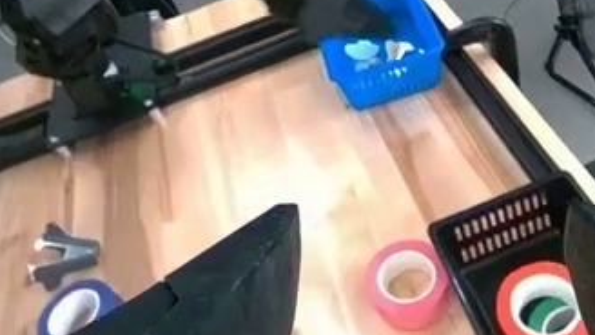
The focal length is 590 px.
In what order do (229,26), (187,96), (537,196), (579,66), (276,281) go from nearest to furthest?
(276,281) < (537,196) < (187,96) < (229,26) < (579,66)

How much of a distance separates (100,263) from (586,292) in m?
0.534

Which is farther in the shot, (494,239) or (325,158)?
(325,158)

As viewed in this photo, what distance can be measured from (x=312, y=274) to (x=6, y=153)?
40.4 centimetres

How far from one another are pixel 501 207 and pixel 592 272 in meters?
0.340

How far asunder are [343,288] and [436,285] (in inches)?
3.29

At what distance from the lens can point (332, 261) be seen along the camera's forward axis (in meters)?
0.492

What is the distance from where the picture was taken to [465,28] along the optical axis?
1.884 ft

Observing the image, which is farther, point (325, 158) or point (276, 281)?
point (325, 158)

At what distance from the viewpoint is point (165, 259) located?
550mm

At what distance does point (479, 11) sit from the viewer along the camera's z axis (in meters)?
2.010

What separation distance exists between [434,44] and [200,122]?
27.2cm

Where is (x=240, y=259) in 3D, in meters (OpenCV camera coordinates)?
(-0.007, 0.012, 0.083)

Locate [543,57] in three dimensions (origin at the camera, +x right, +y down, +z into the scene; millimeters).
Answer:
(785, -352, 1759)

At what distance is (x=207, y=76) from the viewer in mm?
696

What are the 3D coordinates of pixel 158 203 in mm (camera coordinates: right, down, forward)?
(-132, 34, 600)

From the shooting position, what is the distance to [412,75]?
0.571 m

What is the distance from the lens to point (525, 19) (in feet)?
6.245

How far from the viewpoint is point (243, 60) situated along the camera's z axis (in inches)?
27.44

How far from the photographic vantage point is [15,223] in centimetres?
64.5

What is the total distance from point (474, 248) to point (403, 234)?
7.2 centimetres

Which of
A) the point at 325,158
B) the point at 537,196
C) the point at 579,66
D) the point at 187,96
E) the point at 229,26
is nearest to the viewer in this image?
the point at 537,196

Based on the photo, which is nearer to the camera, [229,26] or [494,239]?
[494,239]
